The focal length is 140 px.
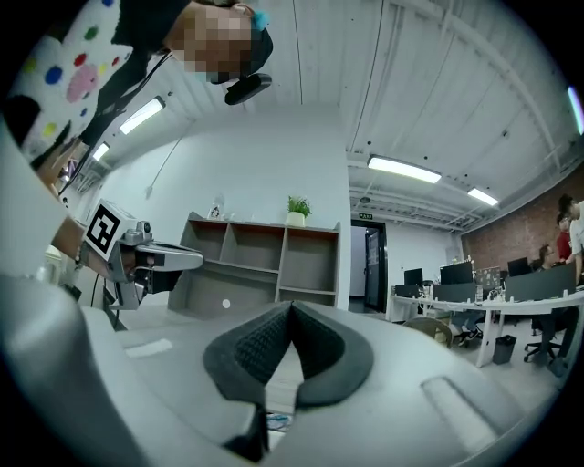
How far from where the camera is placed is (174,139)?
4.453 ft

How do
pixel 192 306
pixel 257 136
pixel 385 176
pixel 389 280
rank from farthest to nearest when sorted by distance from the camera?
pixel 389 280, pixel 385 176, pixel 257 136, pixel 192 306

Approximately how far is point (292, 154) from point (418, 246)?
407.7 centimetres

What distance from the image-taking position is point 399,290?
95.91 inches

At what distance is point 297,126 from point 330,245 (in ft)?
3.710

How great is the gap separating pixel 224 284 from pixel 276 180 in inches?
28.60

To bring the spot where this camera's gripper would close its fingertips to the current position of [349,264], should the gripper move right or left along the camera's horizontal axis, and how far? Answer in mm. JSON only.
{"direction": "right", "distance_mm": 322}

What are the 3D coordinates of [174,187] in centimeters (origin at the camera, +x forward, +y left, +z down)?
(100.8, 105.7, -40.9)

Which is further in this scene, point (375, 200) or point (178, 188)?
point (375, 200)

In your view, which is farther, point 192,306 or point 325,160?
point 325,160

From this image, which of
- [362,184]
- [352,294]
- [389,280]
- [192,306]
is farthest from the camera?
[352,294]

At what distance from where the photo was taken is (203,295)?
27.42 inches

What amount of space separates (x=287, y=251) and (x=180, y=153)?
1641 millimetres

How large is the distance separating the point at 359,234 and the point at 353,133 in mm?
3137

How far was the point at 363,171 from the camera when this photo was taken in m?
2.078

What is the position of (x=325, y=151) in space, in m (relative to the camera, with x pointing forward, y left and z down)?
(0.956, -0.263, -0.617)

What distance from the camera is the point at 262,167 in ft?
3.119

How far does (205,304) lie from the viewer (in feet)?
2.227

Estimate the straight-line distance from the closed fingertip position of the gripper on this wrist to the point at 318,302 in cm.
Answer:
62.8

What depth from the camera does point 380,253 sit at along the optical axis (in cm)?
322.8

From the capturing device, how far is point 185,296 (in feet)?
2.253

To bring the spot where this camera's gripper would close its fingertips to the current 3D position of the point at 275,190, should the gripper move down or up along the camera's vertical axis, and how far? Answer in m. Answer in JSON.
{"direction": "up", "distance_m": 0.327}

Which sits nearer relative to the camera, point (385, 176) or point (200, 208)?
point (200, 208)

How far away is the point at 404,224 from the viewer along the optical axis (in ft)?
10.462

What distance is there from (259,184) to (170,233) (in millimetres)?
782

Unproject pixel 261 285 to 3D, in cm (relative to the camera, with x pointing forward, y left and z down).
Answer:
(69.6, 15.6, 28.4)

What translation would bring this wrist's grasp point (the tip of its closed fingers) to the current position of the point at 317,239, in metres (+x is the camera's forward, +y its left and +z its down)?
(0.639, -0.149, -0.014)
